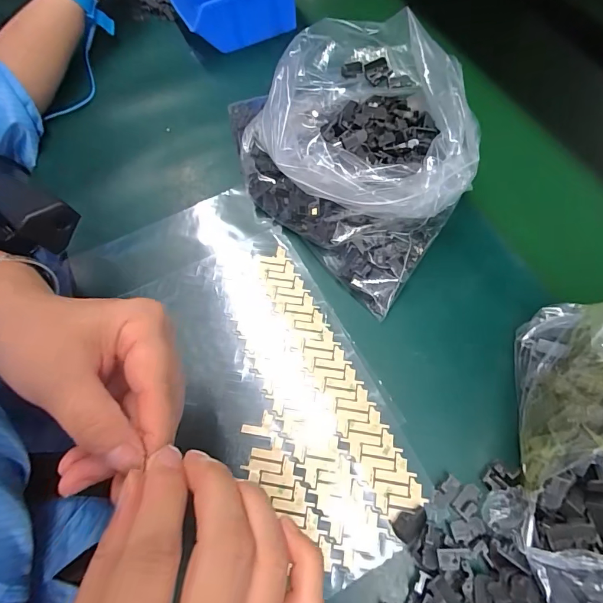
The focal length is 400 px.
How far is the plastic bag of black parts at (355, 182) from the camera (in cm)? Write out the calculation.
Edge pixels: (280, 57), (451, 214)
Physical size ≈ 19.5 cm
Apparent size = √((451 - 280)² + (214 - 57)²) = 232 px
Distance from the camera = focal length · physical size / apparent size = 400 · 19.5 / 232 = 33.6 cm
